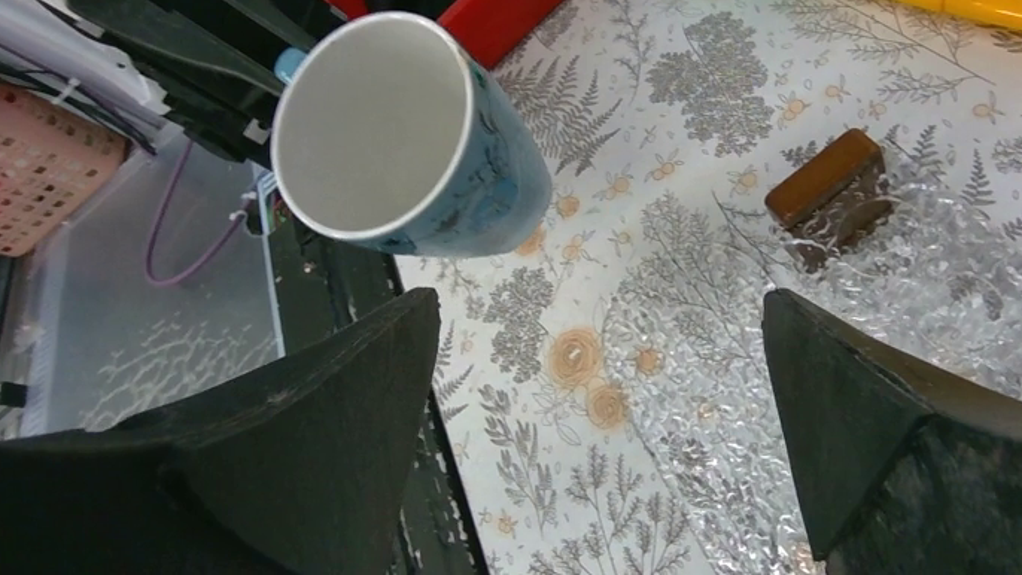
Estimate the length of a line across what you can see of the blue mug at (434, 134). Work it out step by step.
Physical span: about 9.4 cm
Opposite edges: (273, 126), (532, 140)
Span in the image = sqrt((532 - 273)^2 + (140 - 126)^2) = 259 px
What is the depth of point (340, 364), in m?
0.097
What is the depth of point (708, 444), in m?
0.368
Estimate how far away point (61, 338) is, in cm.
76.2
